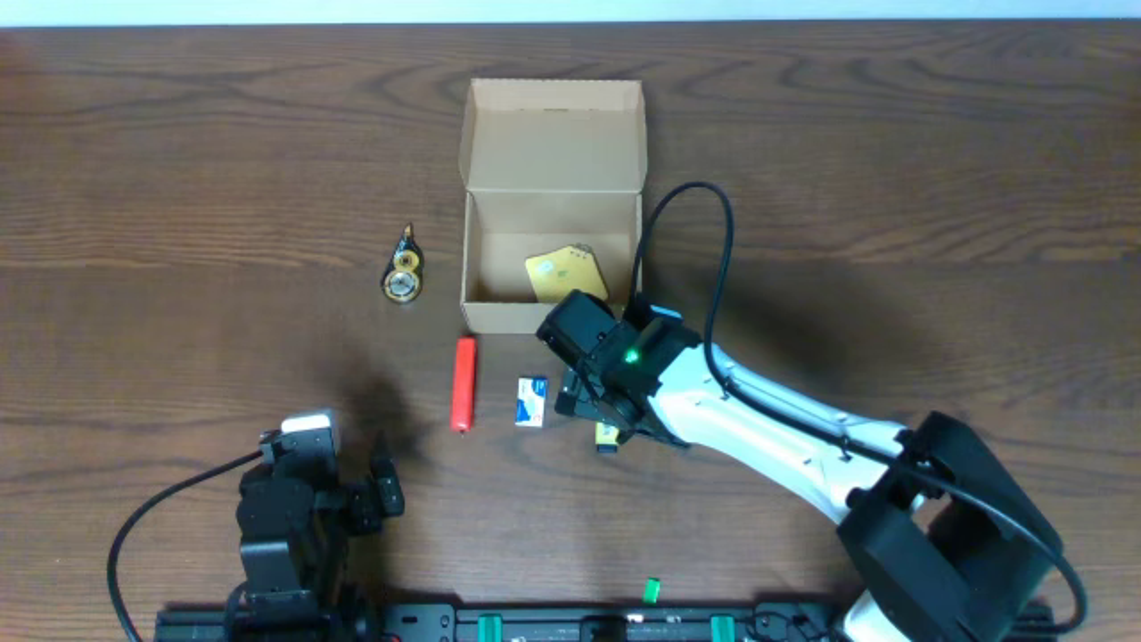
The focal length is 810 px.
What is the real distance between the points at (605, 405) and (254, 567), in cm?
28.3
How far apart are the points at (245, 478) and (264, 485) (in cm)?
11.8
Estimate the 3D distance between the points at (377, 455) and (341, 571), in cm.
11.3
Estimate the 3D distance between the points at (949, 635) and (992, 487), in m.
0.083
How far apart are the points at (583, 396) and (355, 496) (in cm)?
22.8
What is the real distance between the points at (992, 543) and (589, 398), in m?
0.396
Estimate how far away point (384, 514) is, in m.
0.770
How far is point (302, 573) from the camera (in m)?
0.609
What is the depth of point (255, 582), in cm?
59.8
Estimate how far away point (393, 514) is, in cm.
77.1
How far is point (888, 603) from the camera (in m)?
0.469
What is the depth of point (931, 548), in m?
0.432
